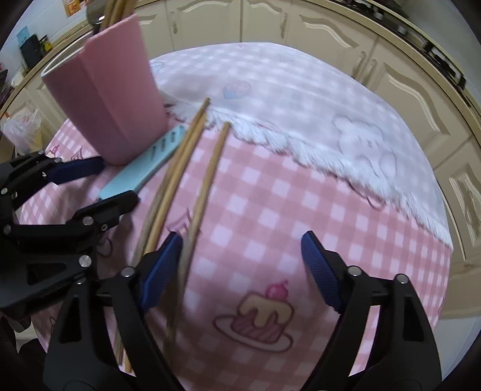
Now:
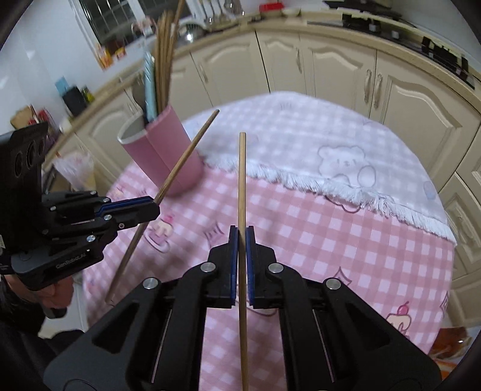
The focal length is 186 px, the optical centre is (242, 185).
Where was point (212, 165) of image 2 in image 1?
[182, 117]
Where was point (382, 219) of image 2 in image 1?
[404, 220]
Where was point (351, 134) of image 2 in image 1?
[367, 110]
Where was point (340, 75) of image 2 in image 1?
[328, 49]
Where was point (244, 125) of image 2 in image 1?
[230, 69]
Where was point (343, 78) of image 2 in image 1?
[330, 52]
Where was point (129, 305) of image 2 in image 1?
on the gripper
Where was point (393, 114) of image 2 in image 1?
hidden
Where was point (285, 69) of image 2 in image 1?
[265, 31]
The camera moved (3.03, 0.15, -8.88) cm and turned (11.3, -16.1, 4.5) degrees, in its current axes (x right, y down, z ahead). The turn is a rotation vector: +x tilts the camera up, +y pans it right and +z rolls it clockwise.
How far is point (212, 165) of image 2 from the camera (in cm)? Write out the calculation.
Match in image 1: (182, 117)
Lens distortion: too large to triangulate
Depth ~ 26.6 cm
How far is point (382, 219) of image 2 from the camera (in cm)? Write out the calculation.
Match in image 1: (404, 220)
Lens distortion: too large to triangulate
Depth ~ 15.7 cm
